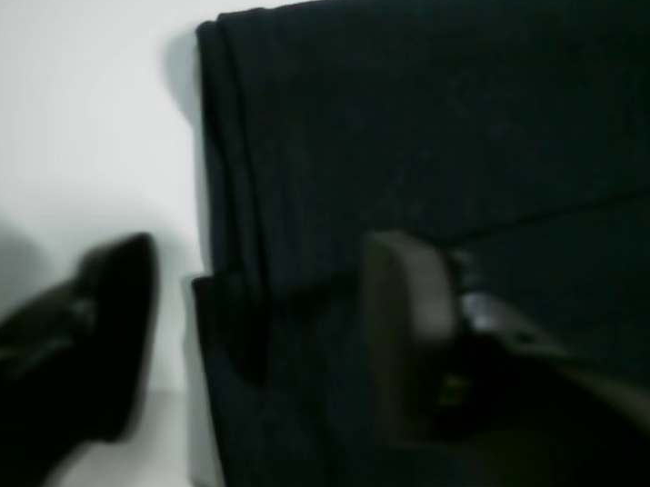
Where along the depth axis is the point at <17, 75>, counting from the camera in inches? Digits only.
8.0
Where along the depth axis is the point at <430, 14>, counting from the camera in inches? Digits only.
7.9
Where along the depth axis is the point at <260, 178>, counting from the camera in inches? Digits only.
7.5
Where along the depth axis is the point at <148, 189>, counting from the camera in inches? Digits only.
7.9
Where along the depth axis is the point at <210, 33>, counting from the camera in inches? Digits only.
7.8
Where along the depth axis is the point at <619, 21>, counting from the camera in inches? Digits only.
7.9
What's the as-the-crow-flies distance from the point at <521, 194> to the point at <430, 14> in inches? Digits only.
3.0
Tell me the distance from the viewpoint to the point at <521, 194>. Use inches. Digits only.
7.8
